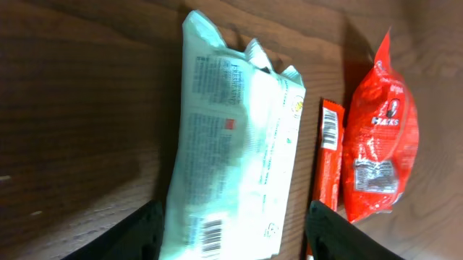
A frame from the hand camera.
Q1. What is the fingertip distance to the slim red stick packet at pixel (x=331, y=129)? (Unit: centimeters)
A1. 13.0 centimetres.

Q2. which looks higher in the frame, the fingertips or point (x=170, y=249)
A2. The fingertips.

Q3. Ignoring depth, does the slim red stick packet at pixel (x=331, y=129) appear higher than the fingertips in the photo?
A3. Yes.

